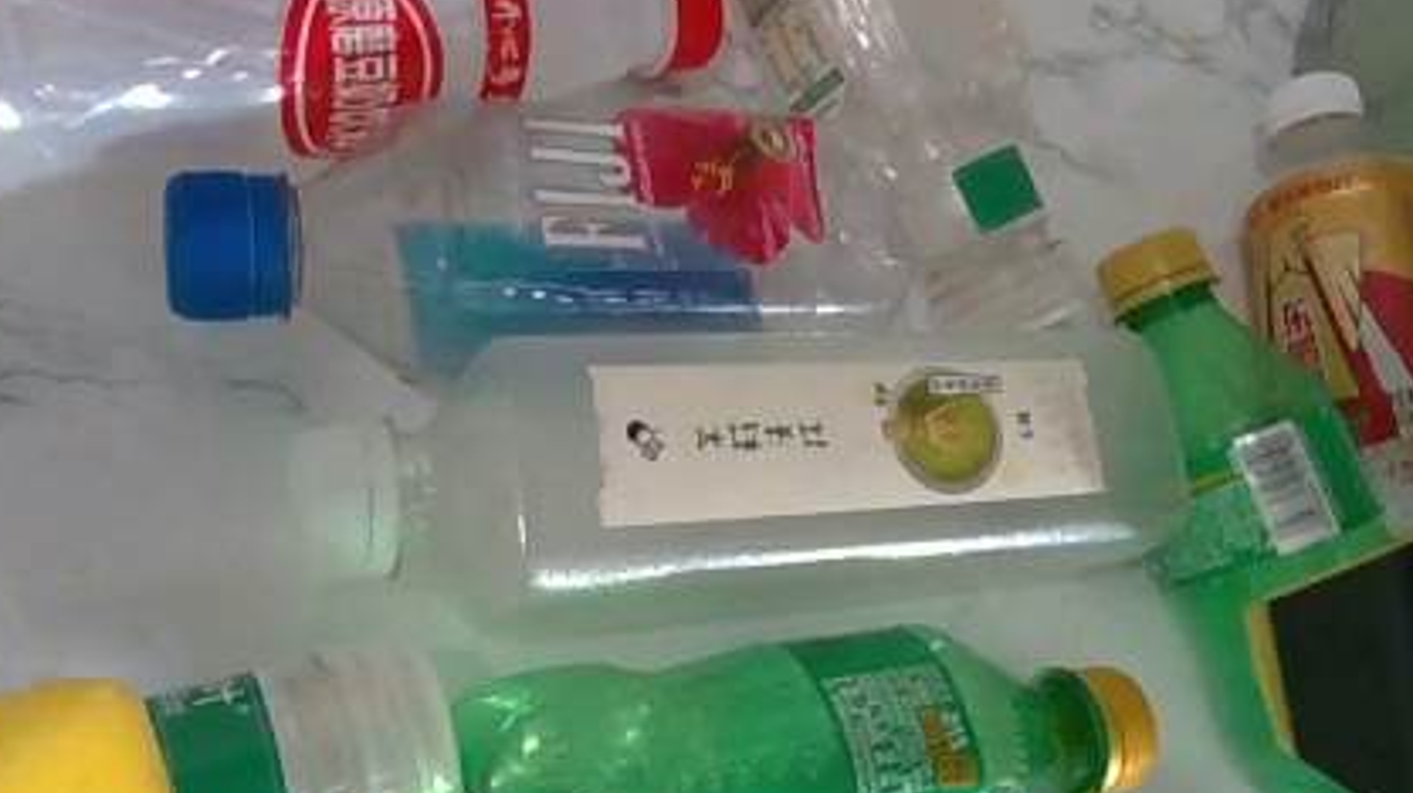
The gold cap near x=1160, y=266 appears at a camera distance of 37 cm.
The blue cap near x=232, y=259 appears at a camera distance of 26 cm.
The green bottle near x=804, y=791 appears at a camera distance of 26 cm.
